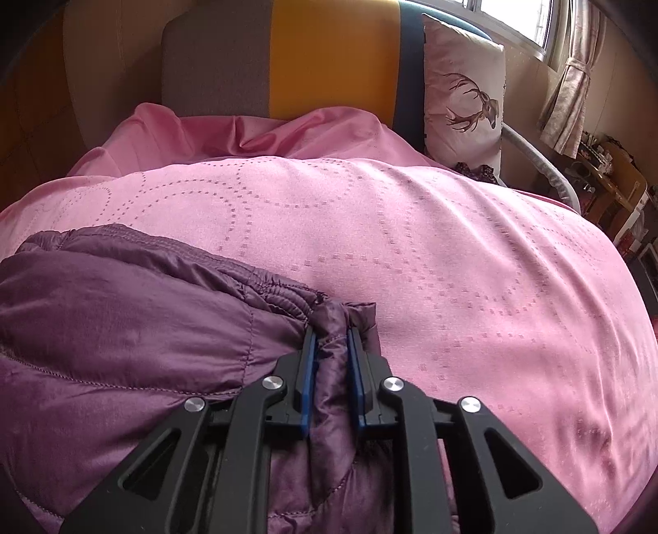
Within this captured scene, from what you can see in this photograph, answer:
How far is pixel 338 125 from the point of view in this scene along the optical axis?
569 mm

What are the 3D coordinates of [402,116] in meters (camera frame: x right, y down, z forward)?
(0.225, -0.493, 0.642)

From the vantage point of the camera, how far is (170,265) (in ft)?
0.444

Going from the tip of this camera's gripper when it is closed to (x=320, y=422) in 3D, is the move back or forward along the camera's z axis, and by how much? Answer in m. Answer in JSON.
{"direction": "back", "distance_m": 0.040}

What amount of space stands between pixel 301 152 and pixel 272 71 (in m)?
0.310

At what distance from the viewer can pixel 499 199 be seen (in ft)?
0.703

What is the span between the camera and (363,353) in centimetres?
9.7

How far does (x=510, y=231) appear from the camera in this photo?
18.3 centimetres

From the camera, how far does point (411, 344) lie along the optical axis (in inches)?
5.05

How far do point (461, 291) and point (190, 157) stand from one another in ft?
2.597

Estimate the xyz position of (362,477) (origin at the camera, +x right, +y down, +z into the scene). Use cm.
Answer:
(1.4, 8.5, 8.1)

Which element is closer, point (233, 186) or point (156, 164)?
point (233, 186)

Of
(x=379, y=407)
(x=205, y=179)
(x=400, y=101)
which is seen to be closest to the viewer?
(x=379, y=407)

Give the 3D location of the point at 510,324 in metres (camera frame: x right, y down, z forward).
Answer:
(0.123, 0.033, 0.136)

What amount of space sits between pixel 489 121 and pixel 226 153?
0.784 m

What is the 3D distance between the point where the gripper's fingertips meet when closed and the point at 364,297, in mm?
34

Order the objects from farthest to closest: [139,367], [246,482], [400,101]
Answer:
1. [400,101]
2. [139,367]
3. [246,482]

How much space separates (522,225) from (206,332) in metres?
0.277

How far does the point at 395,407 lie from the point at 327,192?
0.166 meters

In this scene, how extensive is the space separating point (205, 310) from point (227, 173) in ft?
0.472

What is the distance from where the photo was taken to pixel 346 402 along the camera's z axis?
0.311 feet

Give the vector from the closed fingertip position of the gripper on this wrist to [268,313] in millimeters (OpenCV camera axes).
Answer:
(-34, -17, 2)

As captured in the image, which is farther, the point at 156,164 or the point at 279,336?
the point at 156,164

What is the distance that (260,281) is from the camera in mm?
140

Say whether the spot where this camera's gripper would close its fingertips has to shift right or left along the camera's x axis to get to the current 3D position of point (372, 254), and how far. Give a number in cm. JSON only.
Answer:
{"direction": "right", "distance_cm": 2.6}

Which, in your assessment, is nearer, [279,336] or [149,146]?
[279,336]

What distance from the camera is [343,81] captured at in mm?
575
